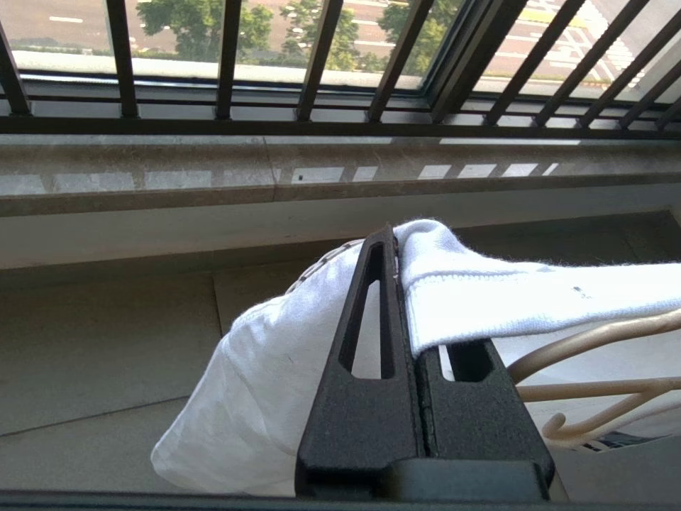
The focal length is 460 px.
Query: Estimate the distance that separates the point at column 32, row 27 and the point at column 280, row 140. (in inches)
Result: 14.2 in.
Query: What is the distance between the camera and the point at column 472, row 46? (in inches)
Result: 29.0 in.
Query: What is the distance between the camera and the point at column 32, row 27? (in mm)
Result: 594 mm.
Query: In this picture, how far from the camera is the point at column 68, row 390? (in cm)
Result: 76.7 cm.
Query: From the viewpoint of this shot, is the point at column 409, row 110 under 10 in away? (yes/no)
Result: No.
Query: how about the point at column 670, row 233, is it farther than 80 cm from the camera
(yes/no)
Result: Yes.
